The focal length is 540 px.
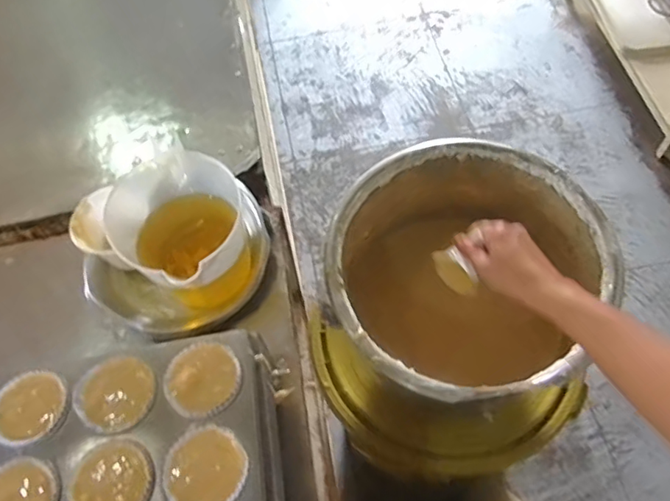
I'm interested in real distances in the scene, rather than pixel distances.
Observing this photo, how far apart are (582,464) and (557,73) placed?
1.33 meters

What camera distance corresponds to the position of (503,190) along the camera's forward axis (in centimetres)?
76.3

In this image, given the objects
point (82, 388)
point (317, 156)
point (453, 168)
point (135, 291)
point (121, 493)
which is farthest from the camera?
point (317, 156)

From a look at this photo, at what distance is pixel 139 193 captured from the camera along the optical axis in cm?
57.2

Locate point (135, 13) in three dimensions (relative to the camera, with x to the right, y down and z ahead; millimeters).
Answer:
(-633, -754, 1729)

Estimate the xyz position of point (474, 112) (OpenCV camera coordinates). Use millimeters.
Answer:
(481, -475, 1881)

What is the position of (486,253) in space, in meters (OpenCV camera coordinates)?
(0.163, 0.003, 0.586)

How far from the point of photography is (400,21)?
2170 mm

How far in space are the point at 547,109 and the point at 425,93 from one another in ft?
1.37

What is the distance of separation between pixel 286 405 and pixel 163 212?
241 millimetres

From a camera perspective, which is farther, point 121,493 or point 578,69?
point 578,69

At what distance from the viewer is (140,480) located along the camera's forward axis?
1.450 feet

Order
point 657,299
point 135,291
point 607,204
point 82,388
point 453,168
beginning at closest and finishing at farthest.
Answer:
point 82,388 → point 135,291 → point 453,168 → point 657,299 → point 607,204

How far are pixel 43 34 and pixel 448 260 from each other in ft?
2.98

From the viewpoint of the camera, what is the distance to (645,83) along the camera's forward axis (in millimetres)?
1752

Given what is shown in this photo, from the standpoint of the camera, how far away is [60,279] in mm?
643

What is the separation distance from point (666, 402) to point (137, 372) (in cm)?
43.7

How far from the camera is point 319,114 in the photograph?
1.92 meters

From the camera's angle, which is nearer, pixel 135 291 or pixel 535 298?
pixel 535 298

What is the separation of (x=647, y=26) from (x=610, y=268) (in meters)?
1.42

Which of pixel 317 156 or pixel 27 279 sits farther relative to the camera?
pixel 317 156

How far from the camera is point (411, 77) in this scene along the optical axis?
78.05 inches

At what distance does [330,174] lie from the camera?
1.79m
